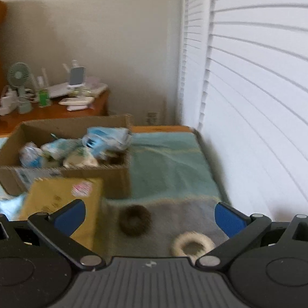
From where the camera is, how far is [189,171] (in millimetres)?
330

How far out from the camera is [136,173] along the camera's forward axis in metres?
0.328

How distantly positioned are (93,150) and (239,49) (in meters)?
0.249

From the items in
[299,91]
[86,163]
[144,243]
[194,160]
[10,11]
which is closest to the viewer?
[299,91]

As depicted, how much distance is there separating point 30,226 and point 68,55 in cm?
95.6

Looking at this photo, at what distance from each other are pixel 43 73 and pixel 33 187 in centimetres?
84.1

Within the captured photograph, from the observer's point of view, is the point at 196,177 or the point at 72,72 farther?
the point at 72,72

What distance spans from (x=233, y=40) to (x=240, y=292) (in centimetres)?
30.7

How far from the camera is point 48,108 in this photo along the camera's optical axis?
72.1 centimetres

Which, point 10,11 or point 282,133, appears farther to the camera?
point 10,11

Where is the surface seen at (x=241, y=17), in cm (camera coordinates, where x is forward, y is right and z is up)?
(21.1, 12.0, 18.7)

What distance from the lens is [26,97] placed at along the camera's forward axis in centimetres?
69.4

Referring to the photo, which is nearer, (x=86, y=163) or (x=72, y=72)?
(x=86, y=163)

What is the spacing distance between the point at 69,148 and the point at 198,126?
0.289 metres

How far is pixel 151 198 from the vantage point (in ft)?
0.927

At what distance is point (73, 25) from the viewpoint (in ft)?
2.397

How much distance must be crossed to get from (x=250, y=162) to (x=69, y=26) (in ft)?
3.029

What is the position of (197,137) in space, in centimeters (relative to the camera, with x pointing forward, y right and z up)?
(47.5, 10.3, 4.0)

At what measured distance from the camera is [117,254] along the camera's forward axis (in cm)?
21.2

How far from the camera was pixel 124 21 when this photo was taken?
0.746 meters

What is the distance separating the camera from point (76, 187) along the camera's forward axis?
22.1cm

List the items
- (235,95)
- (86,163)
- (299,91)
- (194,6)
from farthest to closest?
(194,6) → (86,163) → (235,95) → (299,91)

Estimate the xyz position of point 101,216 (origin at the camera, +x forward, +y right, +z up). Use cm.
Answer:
(22.1, -6.0, -7.2)
